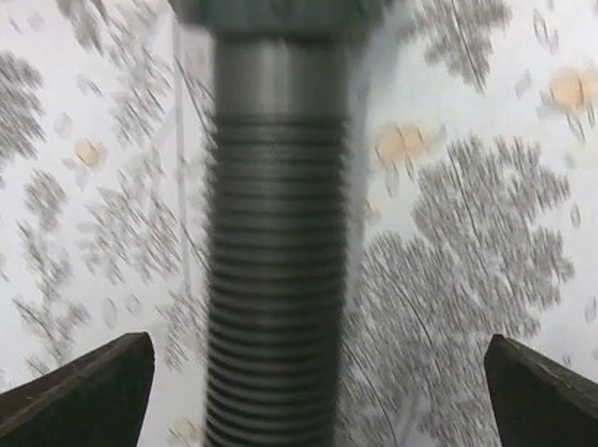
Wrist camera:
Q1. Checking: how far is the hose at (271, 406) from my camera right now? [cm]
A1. 17.5 cm

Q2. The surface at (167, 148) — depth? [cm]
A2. 22.3 cm

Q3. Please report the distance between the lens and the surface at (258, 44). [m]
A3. 0.158 m

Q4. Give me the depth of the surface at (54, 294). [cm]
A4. 24.0 cm

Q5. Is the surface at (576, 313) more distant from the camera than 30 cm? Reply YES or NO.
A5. NO

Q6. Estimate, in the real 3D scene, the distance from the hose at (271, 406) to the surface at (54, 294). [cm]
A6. 11.6 cm

